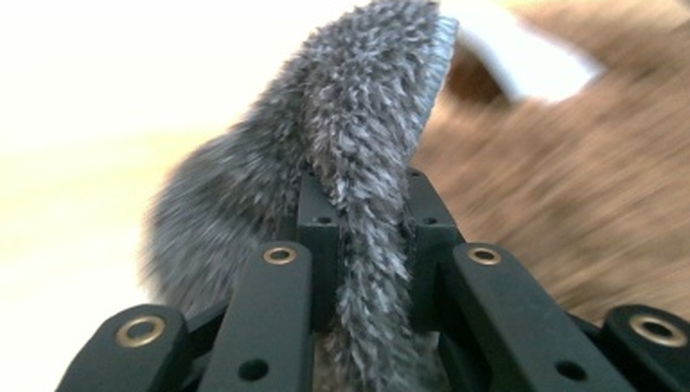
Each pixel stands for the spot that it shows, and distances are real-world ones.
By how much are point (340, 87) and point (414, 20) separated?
0.03 metres

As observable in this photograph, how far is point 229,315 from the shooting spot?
0.06 metres

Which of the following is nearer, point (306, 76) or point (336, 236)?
point (336, 236)

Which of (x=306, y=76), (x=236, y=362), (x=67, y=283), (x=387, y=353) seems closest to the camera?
(x=236, y=362)

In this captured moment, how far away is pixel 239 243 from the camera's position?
4.85 inches

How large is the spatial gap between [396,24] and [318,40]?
2.7cm

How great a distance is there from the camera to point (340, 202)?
0.09 m

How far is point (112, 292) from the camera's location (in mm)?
156

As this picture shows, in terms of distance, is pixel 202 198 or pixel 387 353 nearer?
pixel 387 353

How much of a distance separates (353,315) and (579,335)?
1.65 inches

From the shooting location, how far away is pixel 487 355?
0.199ft

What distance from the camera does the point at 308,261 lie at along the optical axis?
7.6 cm

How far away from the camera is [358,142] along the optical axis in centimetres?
9.6

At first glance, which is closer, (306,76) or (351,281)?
(351,281)

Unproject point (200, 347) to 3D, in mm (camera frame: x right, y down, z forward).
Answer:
(-26, 28, 70)

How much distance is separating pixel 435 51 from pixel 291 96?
0.162 ft

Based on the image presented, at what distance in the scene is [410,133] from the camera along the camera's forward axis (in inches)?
3.93

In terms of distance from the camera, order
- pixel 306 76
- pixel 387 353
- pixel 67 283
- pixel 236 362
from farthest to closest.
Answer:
pixel 67 283, pixel 306 76, pixel 387 353, pixel 236 362

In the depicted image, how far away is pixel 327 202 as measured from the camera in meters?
0.09

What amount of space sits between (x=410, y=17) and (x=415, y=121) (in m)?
0.03

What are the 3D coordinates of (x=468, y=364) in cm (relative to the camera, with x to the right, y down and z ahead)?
(2.2, 3.1, 7.1)

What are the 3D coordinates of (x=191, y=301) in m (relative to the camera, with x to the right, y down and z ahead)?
(-0.047, 0.032, 0.117)

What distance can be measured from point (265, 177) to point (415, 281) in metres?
0.07
